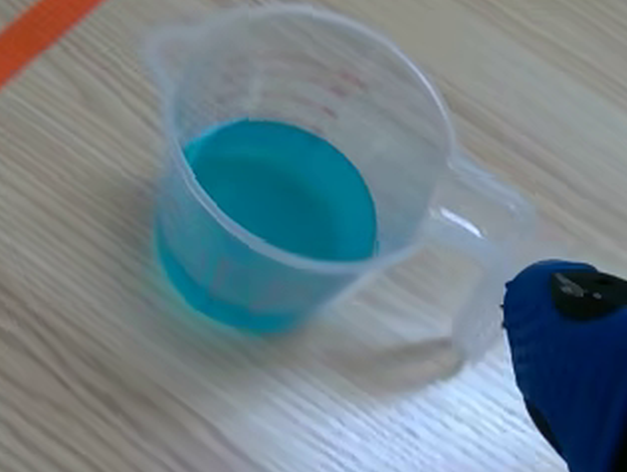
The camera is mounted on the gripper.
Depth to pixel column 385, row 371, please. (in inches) 11.9 in
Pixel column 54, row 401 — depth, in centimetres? 26.5 cm
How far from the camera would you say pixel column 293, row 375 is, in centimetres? 29.2 cm
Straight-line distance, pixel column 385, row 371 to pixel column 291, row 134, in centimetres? 9.8 cm
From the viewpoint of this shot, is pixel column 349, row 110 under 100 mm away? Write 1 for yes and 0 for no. 0
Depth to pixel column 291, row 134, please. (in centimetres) 29.6 cm
